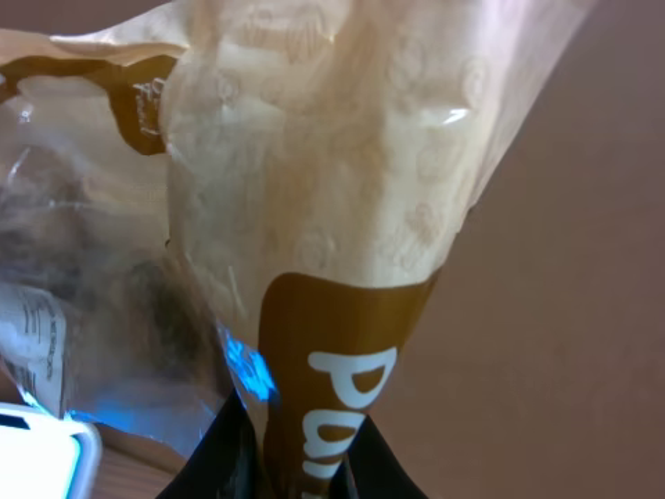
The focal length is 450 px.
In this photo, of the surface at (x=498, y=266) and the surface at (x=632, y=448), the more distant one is the surface at (x=632, y=448).
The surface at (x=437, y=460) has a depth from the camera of 381mm.
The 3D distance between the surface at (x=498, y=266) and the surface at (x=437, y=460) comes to 200mm.
